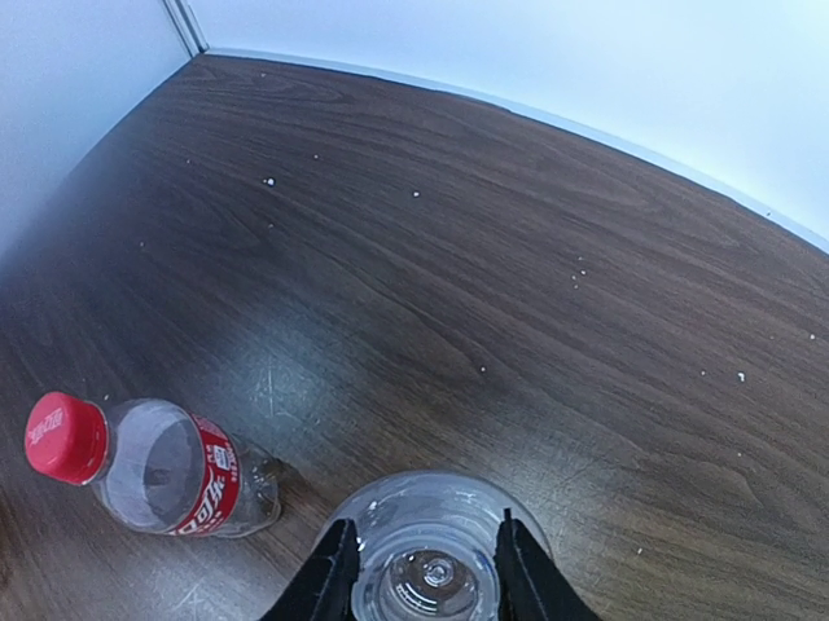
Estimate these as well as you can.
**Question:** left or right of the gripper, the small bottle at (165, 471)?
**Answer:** Left.

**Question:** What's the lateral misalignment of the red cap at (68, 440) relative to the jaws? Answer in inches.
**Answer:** 4.6 inches left.

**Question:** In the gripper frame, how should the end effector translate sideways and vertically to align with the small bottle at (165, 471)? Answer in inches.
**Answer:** Move 4.0 inches left and 1.2 inches down.

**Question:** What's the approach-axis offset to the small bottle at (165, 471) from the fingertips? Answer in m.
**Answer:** Around 0.044 metres to go.

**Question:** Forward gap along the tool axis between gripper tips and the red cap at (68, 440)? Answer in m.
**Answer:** Approximately 0.018 metres.

